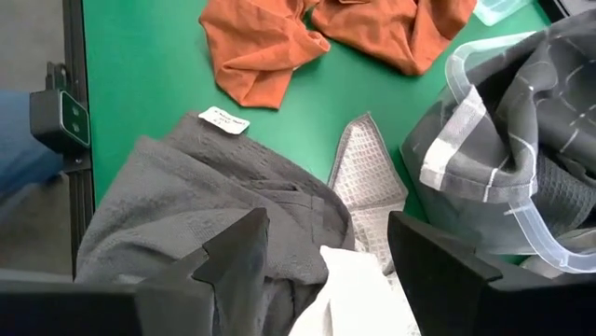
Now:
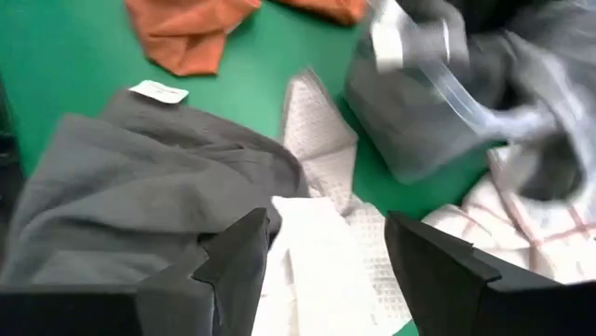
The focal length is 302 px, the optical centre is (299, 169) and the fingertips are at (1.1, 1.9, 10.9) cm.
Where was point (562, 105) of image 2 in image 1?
out of view
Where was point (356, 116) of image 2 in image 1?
[409, 171]
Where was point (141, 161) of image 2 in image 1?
[200, 189]
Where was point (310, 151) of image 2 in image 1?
[359, 201]
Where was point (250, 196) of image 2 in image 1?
[300, 242]
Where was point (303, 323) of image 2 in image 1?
out of view
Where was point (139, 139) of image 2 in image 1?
[200, 167]
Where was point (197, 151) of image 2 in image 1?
[253, 187]
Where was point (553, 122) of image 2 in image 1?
out of view
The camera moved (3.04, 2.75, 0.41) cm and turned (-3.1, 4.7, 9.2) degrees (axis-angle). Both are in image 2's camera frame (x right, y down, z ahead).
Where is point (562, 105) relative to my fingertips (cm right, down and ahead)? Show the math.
Match in image 1: out of view, so can't triangulate
Estimated depth ≈ 21.9 cm
Right of the camera ≈ 19.3 cm
Down from the camera ≈ -4.7 cm
From the fingertips = (right, down, depth) - fingertips = (19.3, -4.7, 21.9) - (1.1, 1.9, 10.9) = (18.2, -6.6, 11.0) cm
Between the fingers? no
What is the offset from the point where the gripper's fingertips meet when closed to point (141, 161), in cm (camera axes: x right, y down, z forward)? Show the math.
Match in image 1: (200, 189)
Lens distortion: small
With the camera's turn undone = (200, 189) rotated by (3.1, -4.7, -9.2) degrees = (176, 191)
Disparity in x = 176 - 141 = 35 px
Pixels from centre = 176 - 299 = -123 px
Depth = (focal length × move right - pixels from centre × move ahead) / disparity = (302 × 3.04 - (-123) × 0.41) / 35 = (918.08 - (-50.43)) / 35 = 968.51 / 35 = 27.7 cm
Right of the camera = (x - centre x) × depth / focal length = (141 - 299) × 27.7 / 302 = -14.5 cm
Down from the camera = (y - centre y) × depth / focal length = (161 - 169) × 27.7 / 302 = -0.7 cm
From the fingertips = (right, down, depth) - fingertips = (-14.5, -0.7, 27.7) - (1.1, 1.9, 10.9) = (-15.6, -2.6, 16.8) cm
Between the fingers? no
